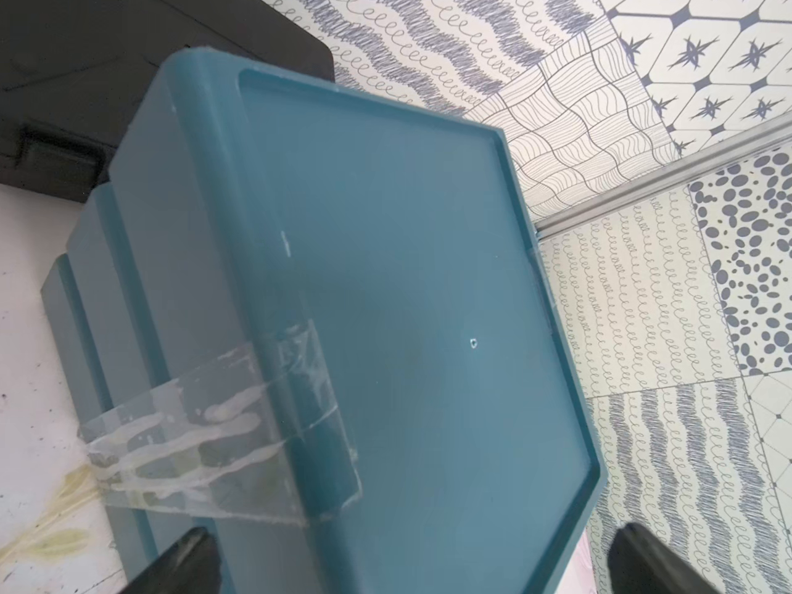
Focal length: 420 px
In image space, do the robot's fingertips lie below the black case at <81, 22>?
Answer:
Yes.
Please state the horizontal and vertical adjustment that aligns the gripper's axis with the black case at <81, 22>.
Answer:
Left 19.5 centimeters / up 12.1 centimeters.
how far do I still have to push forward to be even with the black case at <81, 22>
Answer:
22.5 centimeters.
